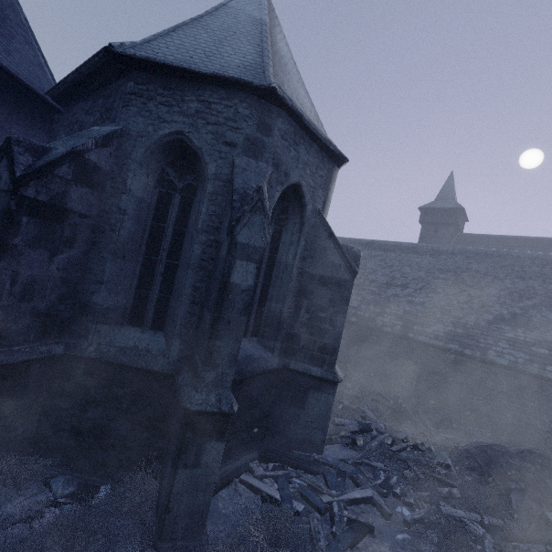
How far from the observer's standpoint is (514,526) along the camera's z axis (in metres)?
6.23

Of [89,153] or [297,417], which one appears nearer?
[89,153]

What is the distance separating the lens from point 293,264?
22.4 ft

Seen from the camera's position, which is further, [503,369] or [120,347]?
[503,369]

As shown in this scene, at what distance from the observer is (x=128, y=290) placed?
5489mm

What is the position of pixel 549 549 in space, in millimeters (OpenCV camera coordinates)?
(5128, 5117, 5464)

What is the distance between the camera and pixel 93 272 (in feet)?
17.0

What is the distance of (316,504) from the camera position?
19.0 ft

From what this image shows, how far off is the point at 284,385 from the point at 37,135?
29.1ft

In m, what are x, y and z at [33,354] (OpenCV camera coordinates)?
(-3.70, 1.19, 4.57)

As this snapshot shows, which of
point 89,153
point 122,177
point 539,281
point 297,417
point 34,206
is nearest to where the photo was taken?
point 34,206

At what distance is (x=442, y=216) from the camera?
99.6ft

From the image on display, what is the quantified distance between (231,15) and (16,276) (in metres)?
7.14

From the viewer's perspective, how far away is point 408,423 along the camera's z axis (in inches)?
436

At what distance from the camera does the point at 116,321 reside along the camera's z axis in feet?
17.8

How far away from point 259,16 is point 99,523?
405 inches

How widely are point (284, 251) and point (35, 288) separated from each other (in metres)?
4.55

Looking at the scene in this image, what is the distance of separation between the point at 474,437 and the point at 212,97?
1379 cm

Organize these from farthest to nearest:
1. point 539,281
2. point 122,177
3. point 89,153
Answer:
point 539,281 → point 122,177 → point 89,153

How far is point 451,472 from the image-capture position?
7413 mm

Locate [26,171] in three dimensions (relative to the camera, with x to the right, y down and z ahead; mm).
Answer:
(-3367, -1414, 3991)

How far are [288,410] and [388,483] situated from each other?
2878 millimetres

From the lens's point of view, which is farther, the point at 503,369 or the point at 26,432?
the point at 503,369
